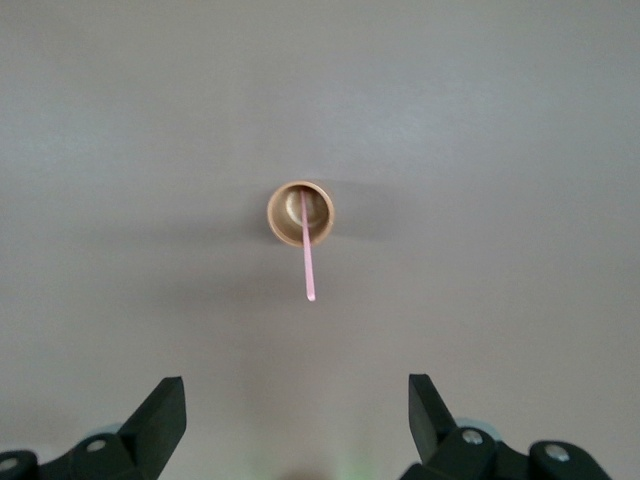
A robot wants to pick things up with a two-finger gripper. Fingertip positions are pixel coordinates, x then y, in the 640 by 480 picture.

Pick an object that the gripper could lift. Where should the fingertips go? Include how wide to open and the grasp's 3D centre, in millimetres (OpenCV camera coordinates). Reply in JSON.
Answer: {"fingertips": [[296, 244], [318, 241]], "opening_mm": 28, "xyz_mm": [-19, 2, 489]}

